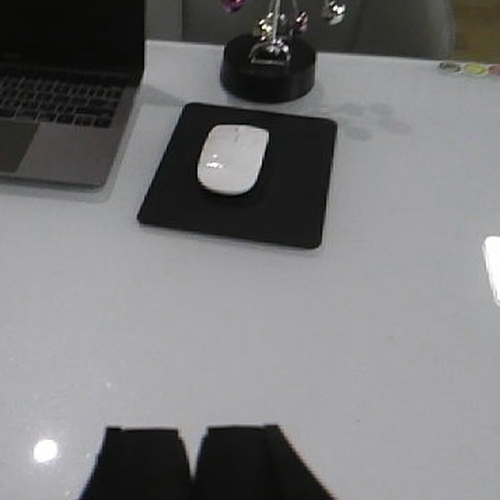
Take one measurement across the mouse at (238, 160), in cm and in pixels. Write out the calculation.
True span ~ 5.9 cm
Edges: (201, 151), (260, 166)
Apparent span = sqrt((260 - 201)**2 + (166 - 151)**2) = 61 px
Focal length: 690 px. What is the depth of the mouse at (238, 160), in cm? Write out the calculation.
Depth = focal length * true span / apparent span = 690 * 5.9 / 61 = 66.7 cm
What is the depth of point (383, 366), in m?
0.503
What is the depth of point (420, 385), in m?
0.491
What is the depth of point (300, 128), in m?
0.724
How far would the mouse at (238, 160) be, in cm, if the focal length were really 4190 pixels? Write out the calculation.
Depth = focal length * true span / apparent span = 4190 * 5.9 / 61 = 405.3 cm
